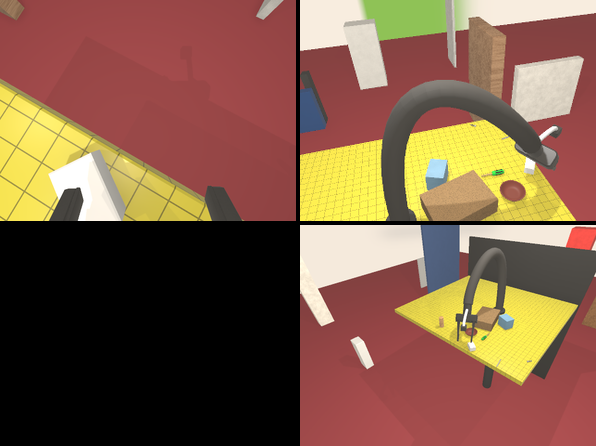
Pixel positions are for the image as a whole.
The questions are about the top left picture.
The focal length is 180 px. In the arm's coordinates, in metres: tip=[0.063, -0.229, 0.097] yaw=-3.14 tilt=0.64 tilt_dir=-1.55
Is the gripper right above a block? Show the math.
Block: at (95, 192)
Where the gripper would land if lowered straight down: (144, 173)
Offset right in the picture ~ -0.032 m
Offset up in the picture ~ -0.006 m
Picture right, in the arm's axes = (cos(yaw), sin(yaw)) = (cos(-3.14), sin(-3.14)) = (-1.000, -0.002)
Picture up, in the arm's axes = (-sin(yaw), cos(yaw)) = (0.002, -1.000)
Move = offset right * picture right + offset up * picture up = -0.032 * (-1.000, -0.002) + (-0.006) * (0.002, -1.000) = (0.032, 0.006) m
New position = tip + move = (0.063, -0.229) + (0.032, 0.006) = (0.095, -0.223) m
Distance to move = sqrt(0.032**2 + 0.006**2) = 0.033 m
Lined up (within 0.02 m)? 0.033 >= 0.02, so no
